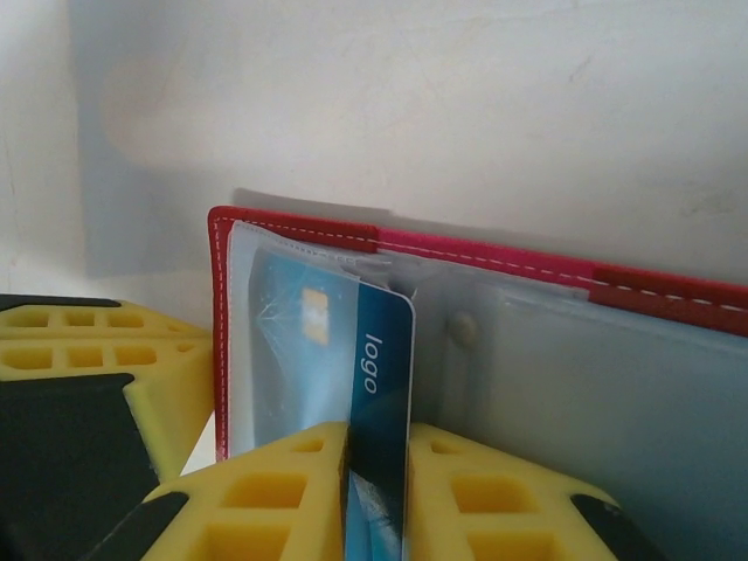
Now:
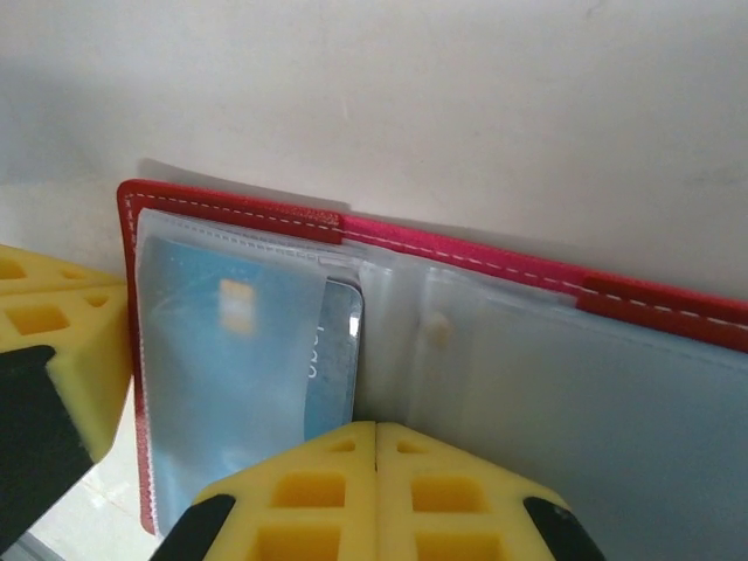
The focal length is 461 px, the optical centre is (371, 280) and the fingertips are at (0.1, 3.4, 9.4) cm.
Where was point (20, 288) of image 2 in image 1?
[130, 334]
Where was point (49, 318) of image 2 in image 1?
[143, 356]
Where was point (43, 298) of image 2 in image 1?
[145, 342]
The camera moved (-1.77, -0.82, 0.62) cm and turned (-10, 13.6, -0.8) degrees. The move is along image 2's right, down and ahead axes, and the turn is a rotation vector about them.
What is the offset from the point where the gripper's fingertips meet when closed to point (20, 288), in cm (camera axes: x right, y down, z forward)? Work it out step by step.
In image 1: (130, 334)
Lens distortion: small
Without the rotation = (130, 334) rotated by (10, -13.6, 0.8) degrees = (-31, 250)
Parallax in x = -31 - 20 = -51 px
Pixels from centre = -31 - 371 = -402 px
Depth = (focal length * move right - pixels from centre * move ahead) / parallax = (461 * (-1.77) - (-402) * 0.62) / (-51) = (-815.97 - (-249.24)) / (-51) = -566.73 / (-51) = 11.1 cm
Right of the camera = (x - centre x) * depth / focal length = (20 - 371) * 11.1 / 461 = -8.5 cm
Down from the camera = (y - centre y) * depth / focal length = (288 - 280) * 11.1 / 461 = 0.2 cm
From the fingertips = (right, down, depth) - fingertips = (-8.5, 0.2, 11.1) - (0.1, 3.4, 9.4) = (-8.6, -3.2, 1.7) cm
Is that point where the fingertips would close? no
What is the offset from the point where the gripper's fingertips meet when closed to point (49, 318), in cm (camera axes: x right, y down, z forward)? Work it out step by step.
In image 1: (143, 356)
Lens distortion: small
Without the rotation = (143, 356) rotated by (10, -13.6, 0.8) degrees = (-11, 276)
Parallax in x = -11 - 49 = -60 px
Pixels from centre = -11 - 371 = -382 px
Depth = (focal length * move right - pixels from centre * move ahead) / parallax = (461 * (-1.77) - (-382) * 0.62) / (-60) = (-815.97 - (-236.84)) / (-60) = -579.13 / (-60) = 9.7 cm
Right of the camera = (x - centre x) * depth / focal length = (49 - 371) * 9.7 / 461 = -6.8 cm
Down from the camera = (y - centre y) * depth / focal length = (318 - 280) * 9.7 / 461 = 0.8 cm
From the fingertips = (right, down, depth) - fingertips = (-6.8, 0.8, 9.7) - (0.1, 3.4, 9.4) = (-6.9, -2.6, 0.3) cm
Is that point where the fingertips would close? no
